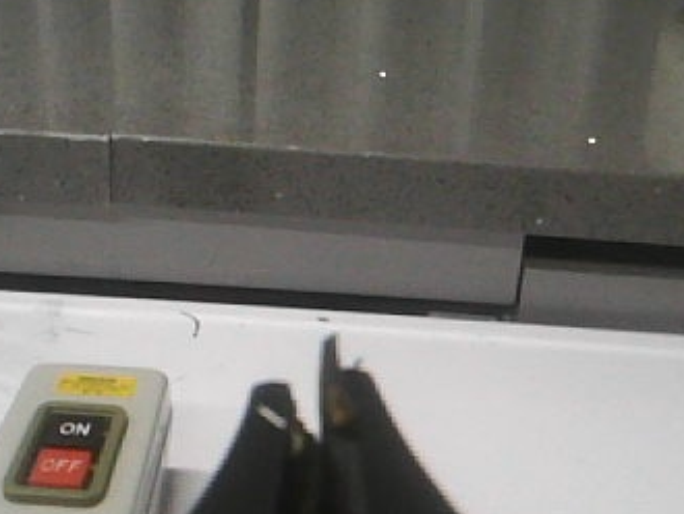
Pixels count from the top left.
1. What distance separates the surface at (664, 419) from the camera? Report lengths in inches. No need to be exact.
20 inches
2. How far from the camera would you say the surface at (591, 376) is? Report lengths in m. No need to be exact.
0.53 metres
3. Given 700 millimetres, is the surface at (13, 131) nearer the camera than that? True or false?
True
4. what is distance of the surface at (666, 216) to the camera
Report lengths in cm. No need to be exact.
54 centimetres
